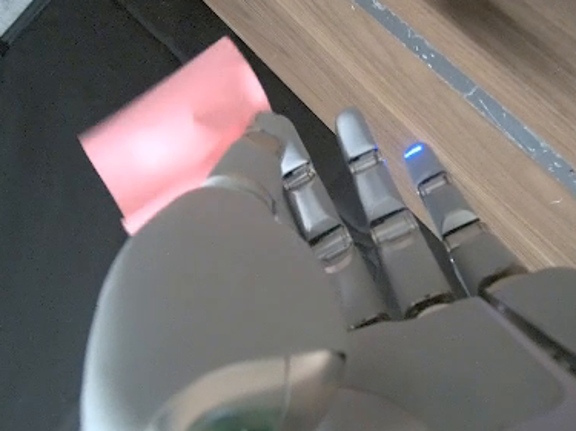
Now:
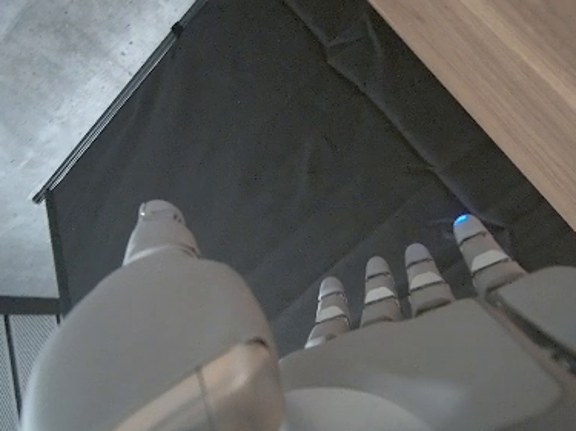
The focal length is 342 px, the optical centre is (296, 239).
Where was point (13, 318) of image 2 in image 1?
out of view
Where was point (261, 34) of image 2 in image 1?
[115, 56]
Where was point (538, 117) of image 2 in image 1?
[395, 146]
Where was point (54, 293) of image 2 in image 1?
out of view
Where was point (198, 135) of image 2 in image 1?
[51, 174]
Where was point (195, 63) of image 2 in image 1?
[33, 88]
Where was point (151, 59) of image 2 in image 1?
out of view
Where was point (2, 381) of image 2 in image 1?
out of view
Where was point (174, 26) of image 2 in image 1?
out of view
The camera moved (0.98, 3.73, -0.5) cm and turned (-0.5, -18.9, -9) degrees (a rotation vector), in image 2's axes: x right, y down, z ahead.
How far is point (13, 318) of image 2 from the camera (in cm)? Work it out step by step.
Match in image 1: out of view, so can't triangulate
Depth by eye ≈ 138.5 cm
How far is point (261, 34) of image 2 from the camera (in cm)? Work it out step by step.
Match in image 1: (115, 56)
Lens distortion: small, but non-square pixels can throw off triangulation
Depth by eye ≈ 69.3 cm
